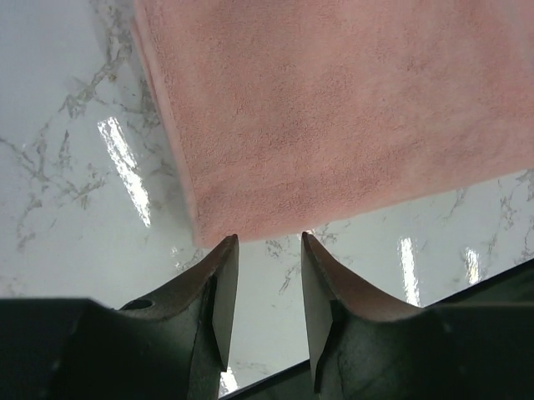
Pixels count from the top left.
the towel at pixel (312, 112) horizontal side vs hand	right
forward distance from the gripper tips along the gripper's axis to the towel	11.7 centimetres
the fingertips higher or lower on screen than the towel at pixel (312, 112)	lower
